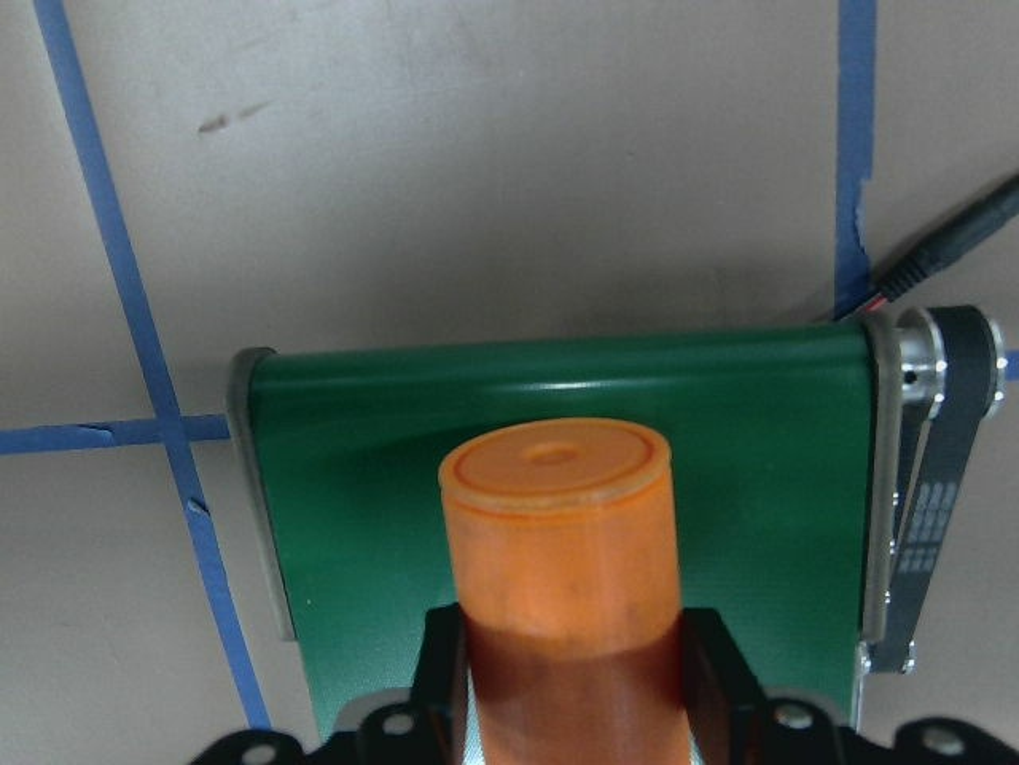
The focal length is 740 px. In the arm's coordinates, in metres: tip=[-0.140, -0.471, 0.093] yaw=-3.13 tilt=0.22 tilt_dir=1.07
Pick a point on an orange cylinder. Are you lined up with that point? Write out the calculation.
Orange cylinder: at (561, 517)
Going straight down, the gripper lands at: (571, 650)
Offset right in the picture ≈ -0.001 m
Offset up in the picture ≈ 0.042 m
Picture right, in the arm's axes = (cos(yaw), sin(yaw)) = (cos(-3.13), sin(-3.13)) = (-1.000, -0.012)
Picture up, in the arm's axes = (-sin(yaw), cos(yaw)) = (0.012, -1.000)
Move = offset right × picture right + offset up × picture up = -0.001 × (-1.000, -0.012) + 0.042 × (0.012, -1.000) = (0.002, -0.042) m
Goal = tip + move = (-0.140, -0.471) + (0.002, -0.042) = (-0.138, -0.513) m
Distance to move = √(0.002² + (-0.042)²) = 0.042 m
Lined up (within 0.02 m)? 0.042 ≥ 0.02, so no
